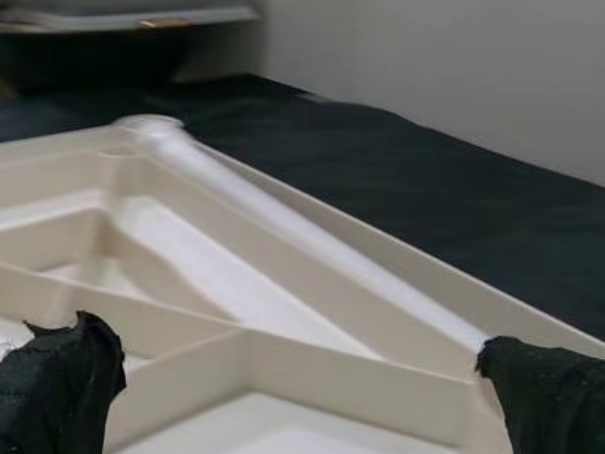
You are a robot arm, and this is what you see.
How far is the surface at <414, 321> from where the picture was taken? 288 mm
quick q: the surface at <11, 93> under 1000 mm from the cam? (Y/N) Y
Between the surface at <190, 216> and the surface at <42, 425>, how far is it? 372 mm
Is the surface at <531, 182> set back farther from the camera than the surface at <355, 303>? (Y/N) Y
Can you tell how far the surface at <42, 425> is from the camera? 69 mm
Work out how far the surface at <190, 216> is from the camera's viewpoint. 437 mm
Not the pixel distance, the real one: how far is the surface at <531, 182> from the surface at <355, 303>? 335 mm
